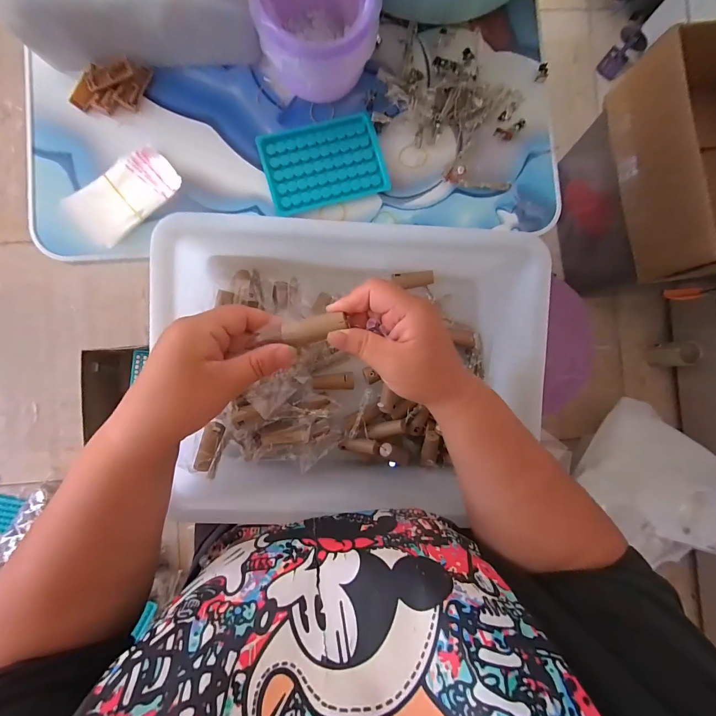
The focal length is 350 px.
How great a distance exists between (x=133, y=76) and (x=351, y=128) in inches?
9.44

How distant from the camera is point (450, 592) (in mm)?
220

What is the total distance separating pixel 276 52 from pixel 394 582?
18.16 inches

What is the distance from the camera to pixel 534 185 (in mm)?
407

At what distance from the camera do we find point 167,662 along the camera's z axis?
0.194 meters

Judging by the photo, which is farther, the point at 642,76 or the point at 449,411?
the point at 642,76

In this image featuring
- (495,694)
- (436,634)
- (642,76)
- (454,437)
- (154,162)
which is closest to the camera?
(495,694)

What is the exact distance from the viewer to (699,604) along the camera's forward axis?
35.37 inches

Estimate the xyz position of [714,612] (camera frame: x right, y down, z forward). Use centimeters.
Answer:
(88.8, 63.3, 86.5)

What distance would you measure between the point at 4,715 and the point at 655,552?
1180 millimetres

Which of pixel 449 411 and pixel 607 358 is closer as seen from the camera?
pixel 449 411

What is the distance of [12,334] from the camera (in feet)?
2.851

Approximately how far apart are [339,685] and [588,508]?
8.98 inches

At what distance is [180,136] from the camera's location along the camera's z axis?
1.257 feet

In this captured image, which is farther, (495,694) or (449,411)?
(449,411)

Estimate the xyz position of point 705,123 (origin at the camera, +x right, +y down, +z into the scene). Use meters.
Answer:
(0.763, -0.516, 0.763)

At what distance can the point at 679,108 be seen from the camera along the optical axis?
565mm

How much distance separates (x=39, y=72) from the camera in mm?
382

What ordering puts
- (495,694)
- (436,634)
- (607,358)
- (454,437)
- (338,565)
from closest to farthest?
(495,694) < (436,634) < (338,565) < (454,437) < (607,358)

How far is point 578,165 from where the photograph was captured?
2.797 feet

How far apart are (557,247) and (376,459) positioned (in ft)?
2.794

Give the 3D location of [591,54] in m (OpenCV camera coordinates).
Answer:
(0.652, -0.848, 0.971)

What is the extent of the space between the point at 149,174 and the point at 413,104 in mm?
297
